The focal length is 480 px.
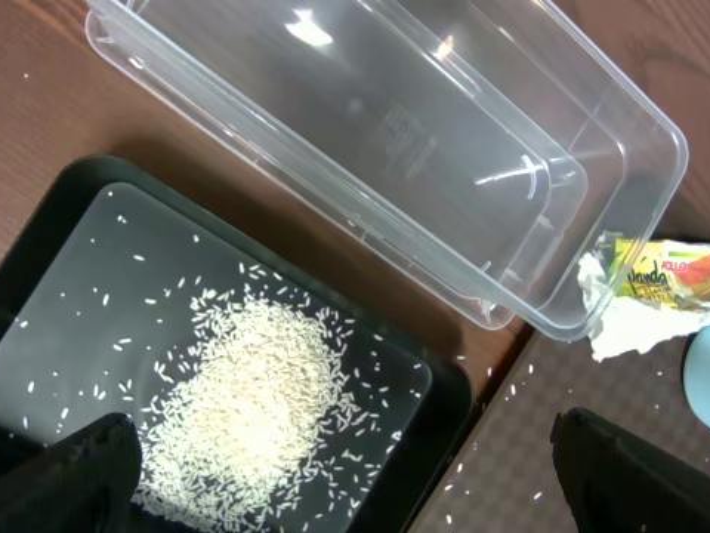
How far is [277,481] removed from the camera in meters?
0.311

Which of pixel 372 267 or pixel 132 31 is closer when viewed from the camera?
pixel 132 31

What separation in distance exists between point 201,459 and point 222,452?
0.013 m

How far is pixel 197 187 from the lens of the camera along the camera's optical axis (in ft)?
0.955

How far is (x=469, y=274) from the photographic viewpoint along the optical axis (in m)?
0.235

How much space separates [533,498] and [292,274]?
0.251 metres

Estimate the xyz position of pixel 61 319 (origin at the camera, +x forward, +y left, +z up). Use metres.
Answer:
(0.272, 0.171, -0.031)

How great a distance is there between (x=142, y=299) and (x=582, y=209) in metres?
0.295

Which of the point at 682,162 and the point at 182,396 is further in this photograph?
the point at 182,396

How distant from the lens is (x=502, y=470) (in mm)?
356

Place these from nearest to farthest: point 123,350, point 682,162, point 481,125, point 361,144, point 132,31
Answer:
point 132,31, point 682,162, point 123,350, point 361,144, point 481,125

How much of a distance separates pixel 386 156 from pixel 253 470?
222mm

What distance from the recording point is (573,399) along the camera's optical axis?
1.211ft

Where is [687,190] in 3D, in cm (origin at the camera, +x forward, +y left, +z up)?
(39.4, -26.9, 6.2)

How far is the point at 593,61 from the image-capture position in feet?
0.807

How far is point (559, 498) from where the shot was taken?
1.217ft

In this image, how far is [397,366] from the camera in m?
0.330
